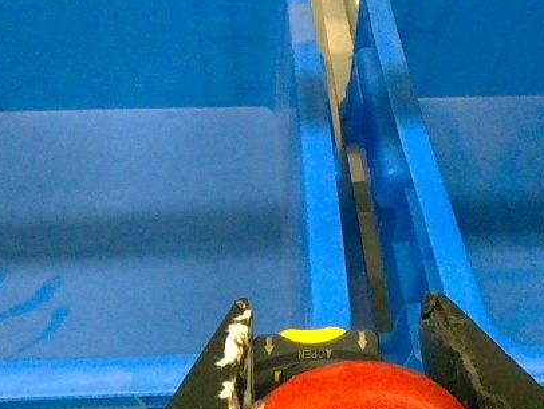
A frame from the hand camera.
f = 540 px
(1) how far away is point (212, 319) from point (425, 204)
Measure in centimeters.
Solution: 19.6 cm
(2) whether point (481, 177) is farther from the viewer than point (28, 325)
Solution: Yes
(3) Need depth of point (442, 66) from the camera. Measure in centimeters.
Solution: 47.1 cm
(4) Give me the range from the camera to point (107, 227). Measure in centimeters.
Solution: 42.8 cm
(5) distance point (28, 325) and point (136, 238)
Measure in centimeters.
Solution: 9.5 cm
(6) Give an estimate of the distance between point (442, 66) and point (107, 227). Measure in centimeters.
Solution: 31.5 cm
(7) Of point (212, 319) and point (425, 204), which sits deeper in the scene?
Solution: Point (212, 319)
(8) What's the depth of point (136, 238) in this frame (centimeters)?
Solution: 42.2 cm
